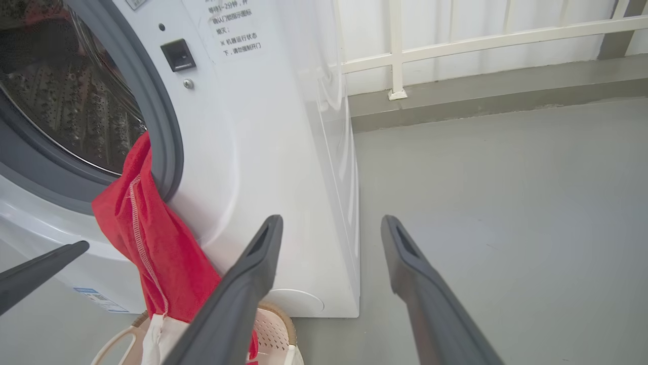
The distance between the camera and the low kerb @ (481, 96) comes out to 85.3 cm.
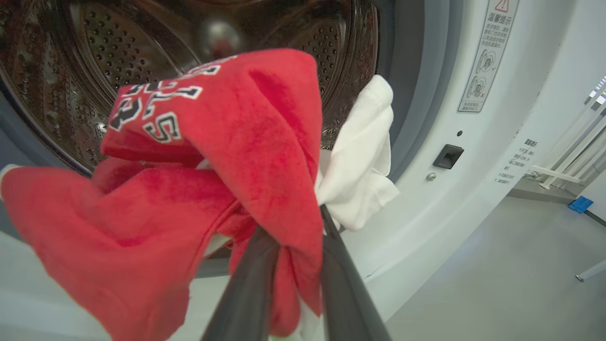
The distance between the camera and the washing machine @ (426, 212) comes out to 22.1 cm.
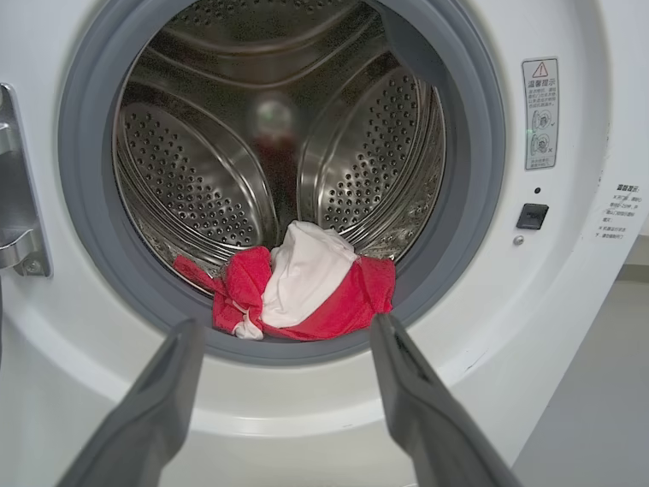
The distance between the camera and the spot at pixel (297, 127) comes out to 59.2 cm.
